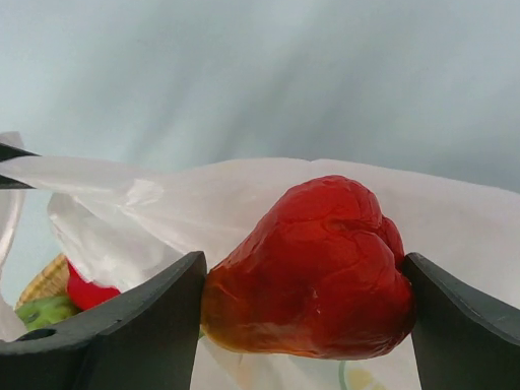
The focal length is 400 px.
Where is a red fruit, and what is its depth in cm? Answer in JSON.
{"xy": [312, 287], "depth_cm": 11.8}
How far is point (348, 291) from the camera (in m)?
0.115
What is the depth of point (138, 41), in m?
0.357
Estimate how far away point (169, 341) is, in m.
0.105
